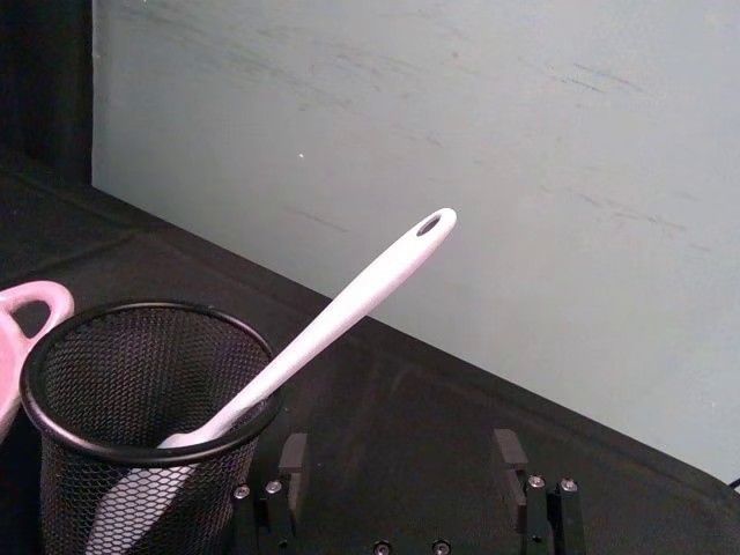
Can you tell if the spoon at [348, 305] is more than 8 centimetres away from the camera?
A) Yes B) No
A) Yes
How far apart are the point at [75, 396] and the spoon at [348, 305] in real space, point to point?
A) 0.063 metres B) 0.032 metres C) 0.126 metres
C) 0.126 metres
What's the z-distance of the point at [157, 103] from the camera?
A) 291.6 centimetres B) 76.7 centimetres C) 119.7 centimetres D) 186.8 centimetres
B) 76.7 centimetres
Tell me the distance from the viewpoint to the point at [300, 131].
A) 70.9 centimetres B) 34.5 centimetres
A) 70.9 centimetres
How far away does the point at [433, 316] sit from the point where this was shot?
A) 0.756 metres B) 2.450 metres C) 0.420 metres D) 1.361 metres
A) 0.756 metres
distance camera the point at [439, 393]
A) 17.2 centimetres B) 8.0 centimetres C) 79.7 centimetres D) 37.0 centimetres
D) 37.0 centimetres
